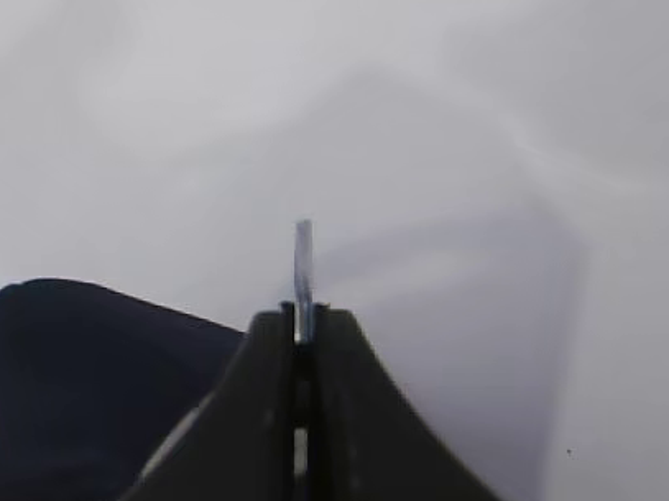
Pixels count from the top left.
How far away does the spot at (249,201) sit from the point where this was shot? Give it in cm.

Around 39.6 cm.

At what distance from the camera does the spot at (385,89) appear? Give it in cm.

The camera is 39.0 cm from the spot at (385,89).

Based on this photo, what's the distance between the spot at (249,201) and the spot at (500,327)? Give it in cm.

Approximately 13.8 cm.

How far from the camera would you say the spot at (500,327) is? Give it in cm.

33.3 cm or so.

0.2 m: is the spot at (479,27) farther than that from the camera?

yes

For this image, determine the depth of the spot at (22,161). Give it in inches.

Around 18.0 in.

